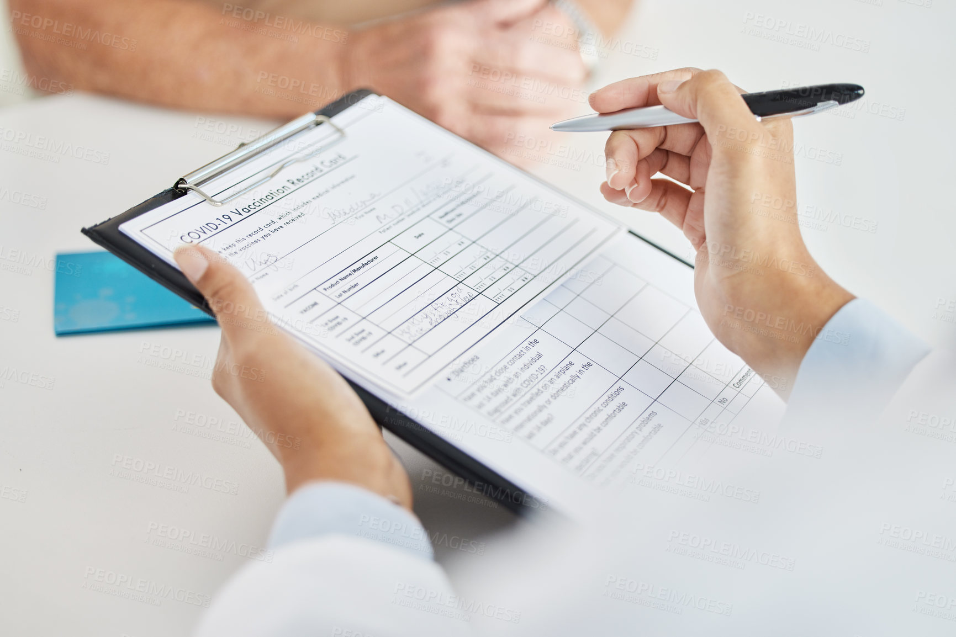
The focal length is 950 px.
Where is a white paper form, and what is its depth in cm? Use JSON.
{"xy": [384, 242], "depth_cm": 47.5}
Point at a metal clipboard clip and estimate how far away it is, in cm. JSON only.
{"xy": [253, 151], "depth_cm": 49.9}
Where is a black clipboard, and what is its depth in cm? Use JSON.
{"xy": [373, 404], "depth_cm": 41.0}
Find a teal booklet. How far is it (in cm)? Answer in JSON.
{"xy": [113, 296], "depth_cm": 53.3}
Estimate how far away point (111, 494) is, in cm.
44.7
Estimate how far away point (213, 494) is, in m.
0.455
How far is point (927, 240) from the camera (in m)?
0.619
